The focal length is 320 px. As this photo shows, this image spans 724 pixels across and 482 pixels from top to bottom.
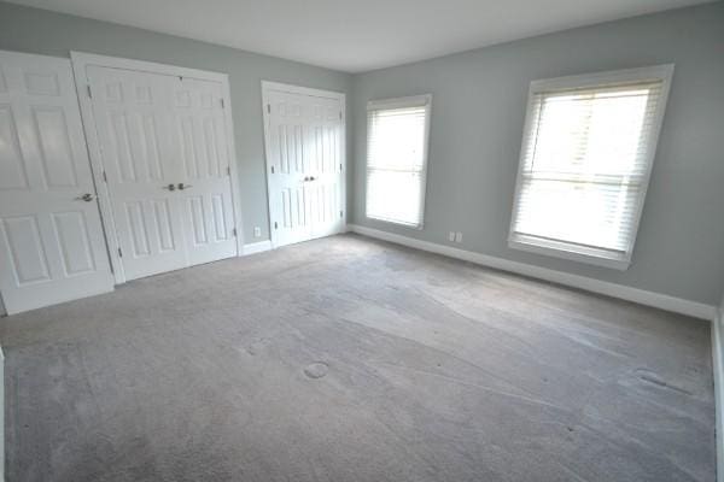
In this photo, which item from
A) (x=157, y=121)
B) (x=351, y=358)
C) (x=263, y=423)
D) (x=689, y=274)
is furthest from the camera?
(x=157, y=121)

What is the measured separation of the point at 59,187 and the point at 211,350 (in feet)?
7.29

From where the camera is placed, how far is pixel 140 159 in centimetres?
343

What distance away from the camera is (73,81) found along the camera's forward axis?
2.93 m

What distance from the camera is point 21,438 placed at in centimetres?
163

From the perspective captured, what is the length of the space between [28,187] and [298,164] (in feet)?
9.62

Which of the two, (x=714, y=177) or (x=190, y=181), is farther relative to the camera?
(x=190, y=181)

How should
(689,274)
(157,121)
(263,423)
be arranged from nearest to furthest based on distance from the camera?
(263,423) < (689,274) < (157,121)

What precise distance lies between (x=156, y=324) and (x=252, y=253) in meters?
1.93

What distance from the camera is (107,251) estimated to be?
332 centimetres

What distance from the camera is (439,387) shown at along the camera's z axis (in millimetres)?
2014

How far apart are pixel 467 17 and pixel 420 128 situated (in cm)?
169

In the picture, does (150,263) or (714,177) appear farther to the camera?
(150,263)

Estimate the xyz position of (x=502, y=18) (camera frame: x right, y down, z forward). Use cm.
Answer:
(128, -203, 290)

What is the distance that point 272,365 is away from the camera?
2.21m

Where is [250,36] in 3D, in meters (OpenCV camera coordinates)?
(-1.21, -2.22, 3.46)

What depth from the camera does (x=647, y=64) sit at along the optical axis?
110 inches

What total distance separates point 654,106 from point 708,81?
0.35 m

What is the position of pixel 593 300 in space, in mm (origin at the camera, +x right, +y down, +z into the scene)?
(2323, 601, 3195)

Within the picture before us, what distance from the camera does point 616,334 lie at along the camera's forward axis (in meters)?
2.62

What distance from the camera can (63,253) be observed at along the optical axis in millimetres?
3047

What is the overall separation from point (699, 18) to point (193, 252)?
17.8ft

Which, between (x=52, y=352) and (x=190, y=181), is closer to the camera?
(x=52, y=352)
